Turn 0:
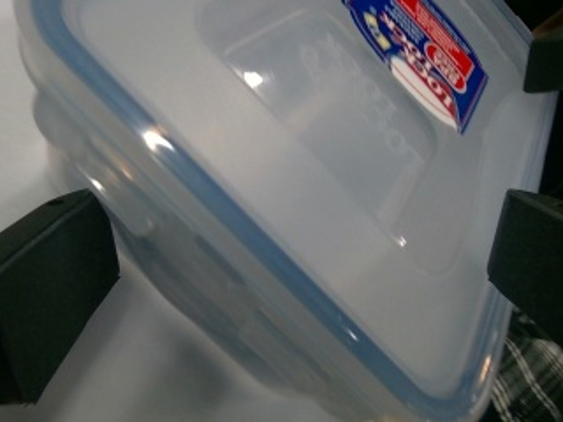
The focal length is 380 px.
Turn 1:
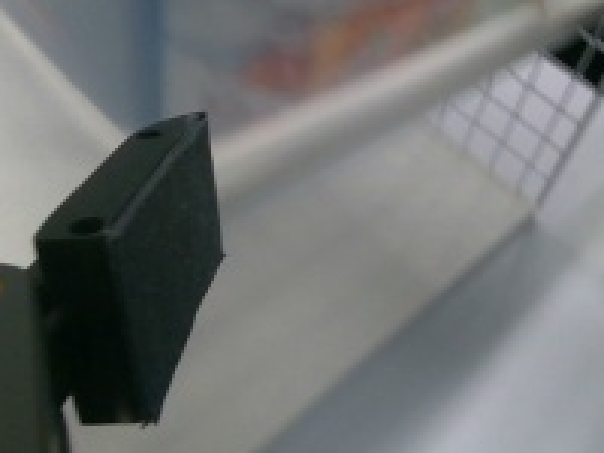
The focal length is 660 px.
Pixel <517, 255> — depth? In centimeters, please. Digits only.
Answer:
43.0
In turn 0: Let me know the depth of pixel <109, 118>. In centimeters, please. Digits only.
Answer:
6.7
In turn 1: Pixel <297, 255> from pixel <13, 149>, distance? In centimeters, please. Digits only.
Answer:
19.1
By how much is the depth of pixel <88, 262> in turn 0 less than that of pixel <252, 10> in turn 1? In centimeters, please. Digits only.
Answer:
7.1
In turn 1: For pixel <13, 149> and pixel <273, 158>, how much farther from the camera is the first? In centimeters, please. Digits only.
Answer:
25.4
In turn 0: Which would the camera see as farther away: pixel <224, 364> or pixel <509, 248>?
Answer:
pixel <224, 364>
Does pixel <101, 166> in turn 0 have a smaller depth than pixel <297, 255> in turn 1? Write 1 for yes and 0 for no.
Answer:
1
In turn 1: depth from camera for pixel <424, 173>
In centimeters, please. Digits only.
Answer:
44.8
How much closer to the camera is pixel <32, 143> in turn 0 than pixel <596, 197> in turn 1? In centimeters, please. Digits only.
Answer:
35.9
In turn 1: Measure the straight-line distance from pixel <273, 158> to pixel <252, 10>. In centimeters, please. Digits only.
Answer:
3.9
